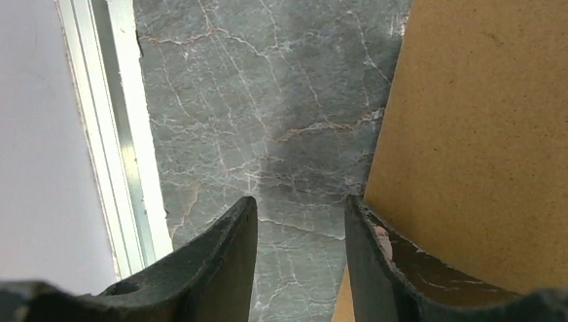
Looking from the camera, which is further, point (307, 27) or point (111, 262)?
point (111, 262)

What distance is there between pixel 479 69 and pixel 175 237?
0.14m

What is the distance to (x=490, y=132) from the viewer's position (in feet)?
0.40

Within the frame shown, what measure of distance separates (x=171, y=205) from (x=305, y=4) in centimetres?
10.1

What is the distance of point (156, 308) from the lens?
0.175 ft

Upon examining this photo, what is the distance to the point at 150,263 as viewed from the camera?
232 mm

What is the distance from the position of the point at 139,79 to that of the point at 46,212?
0.12 meters

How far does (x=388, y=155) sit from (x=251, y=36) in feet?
0.20

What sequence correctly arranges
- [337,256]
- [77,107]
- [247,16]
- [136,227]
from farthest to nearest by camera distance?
1. [77,107]
2. [136,227]
3. [337,256]
4. [247,16]

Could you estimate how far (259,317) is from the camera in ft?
0.62

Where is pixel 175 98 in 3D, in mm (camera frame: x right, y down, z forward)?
(-41, -24, 161)

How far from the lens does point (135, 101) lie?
6.97 inches

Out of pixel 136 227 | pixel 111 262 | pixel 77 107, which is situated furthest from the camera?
pixel 111 262

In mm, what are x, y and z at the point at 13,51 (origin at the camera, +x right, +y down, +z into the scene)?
(-129, -53, 206)

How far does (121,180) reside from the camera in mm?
236

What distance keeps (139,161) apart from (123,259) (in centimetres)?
11.1

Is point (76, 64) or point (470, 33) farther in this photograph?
point (76, 64)

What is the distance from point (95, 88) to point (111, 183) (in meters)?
0.07

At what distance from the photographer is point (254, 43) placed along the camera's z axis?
141mm

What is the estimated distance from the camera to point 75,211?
25.3 cm

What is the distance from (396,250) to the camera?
0.306 feet

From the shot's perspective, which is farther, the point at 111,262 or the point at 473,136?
the point at 111,262

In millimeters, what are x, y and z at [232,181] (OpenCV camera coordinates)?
(-20, 8, 166)
